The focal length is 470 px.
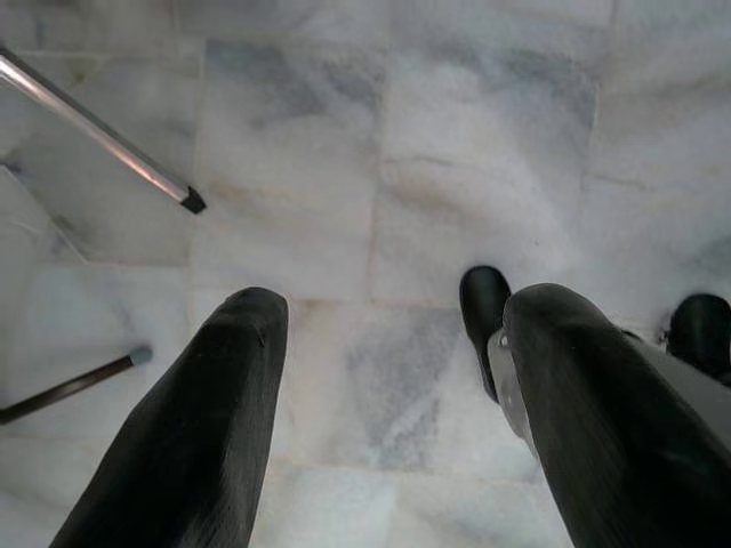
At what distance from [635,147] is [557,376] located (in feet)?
2.135

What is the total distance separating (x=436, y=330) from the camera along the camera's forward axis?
65.1cm

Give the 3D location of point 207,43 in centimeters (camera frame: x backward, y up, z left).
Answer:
(-66.4, 32.4, 22.6)

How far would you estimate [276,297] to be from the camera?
0.096m

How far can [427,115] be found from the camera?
2.081 ft

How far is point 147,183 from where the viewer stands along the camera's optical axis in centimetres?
68.5

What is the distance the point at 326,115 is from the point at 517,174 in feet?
0.902

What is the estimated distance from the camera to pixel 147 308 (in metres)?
0.702

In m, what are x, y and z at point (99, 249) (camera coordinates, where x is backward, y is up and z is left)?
(-0.704, 0.033, 0.403)

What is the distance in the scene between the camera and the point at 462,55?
62.4 centimetres

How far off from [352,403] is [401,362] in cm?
9.4

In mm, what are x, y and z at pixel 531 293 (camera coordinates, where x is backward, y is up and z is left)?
(-97, -5, -34)

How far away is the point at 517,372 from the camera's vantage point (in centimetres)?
10.0

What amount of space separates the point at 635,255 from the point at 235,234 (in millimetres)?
552

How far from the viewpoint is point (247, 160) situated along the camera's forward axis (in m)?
0.667

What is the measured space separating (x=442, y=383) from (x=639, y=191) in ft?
1.209

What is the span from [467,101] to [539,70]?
0.332ft

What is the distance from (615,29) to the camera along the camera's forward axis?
60.3 centimetres
